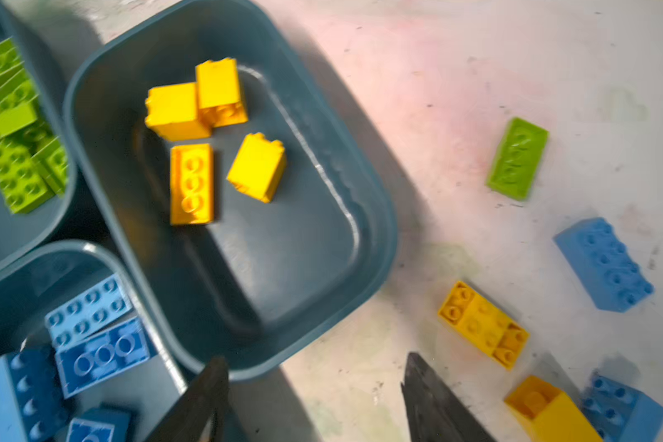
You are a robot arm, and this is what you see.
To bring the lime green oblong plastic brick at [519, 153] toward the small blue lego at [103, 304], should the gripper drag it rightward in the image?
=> No
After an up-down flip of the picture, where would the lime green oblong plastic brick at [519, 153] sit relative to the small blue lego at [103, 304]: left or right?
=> Right
